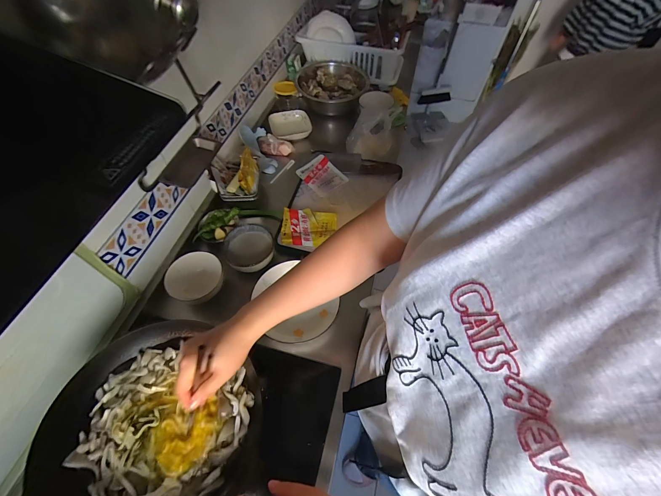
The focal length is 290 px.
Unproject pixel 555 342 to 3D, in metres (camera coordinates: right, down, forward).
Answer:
(0.136, 0.057, 0.177)

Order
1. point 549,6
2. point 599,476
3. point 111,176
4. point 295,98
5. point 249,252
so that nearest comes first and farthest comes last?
point 599,476
point 111,176
point 249,252
point 295,98
point 549,6

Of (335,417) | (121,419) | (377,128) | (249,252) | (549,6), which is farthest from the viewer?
(549,6)

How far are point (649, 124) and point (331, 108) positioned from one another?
1.047m

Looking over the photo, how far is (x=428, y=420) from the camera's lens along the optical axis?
26.0 cm

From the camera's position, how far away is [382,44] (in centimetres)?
109.7

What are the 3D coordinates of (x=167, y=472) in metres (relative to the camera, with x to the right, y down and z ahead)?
(-0.242, 0.333, 0.436)

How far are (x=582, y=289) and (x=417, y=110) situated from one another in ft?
8.216

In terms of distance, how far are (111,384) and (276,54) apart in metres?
1.129

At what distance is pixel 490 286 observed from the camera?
0.703 feet

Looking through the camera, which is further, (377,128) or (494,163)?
(377,128)

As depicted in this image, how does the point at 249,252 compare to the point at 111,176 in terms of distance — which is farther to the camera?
the point at 249,252

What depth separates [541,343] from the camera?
182mm

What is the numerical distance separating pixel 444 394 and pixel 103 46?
1.887ft

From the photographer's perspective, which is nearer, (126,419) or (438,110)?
(126,419)

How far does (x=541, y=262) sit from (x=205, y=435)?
1.677 ft

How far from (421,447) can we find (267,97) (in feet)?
3.642

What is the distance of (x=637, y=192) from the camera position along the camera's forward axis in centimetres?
15.4

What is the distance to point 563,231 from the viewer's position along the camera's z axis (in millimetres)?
177

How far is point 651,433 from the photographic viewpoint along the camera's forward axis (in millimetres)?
140

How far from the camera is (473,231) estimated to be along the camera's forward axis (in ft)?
0.746

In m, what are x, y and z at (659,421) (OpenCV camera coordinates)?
(0.156, 0.082, 0.139)

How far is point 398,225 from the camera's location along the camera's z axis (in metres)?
0.338
